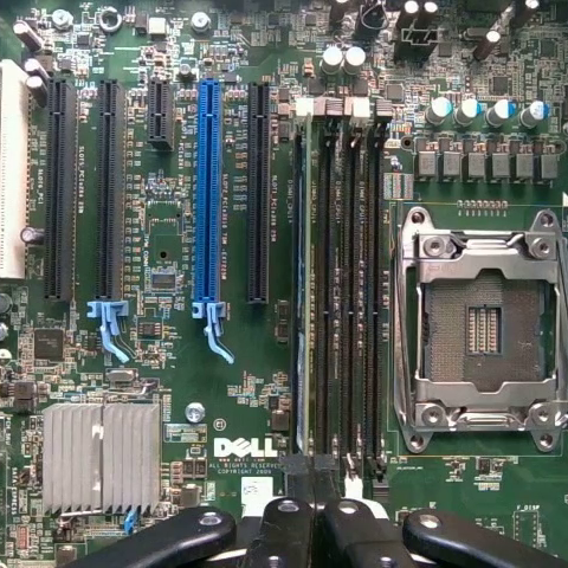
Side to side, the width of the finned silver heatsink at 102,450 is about 0.05 meters.
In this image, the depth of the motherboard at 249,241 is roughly 0.19 meters.
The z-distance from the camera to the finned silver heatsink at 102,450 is 0.19 meters.
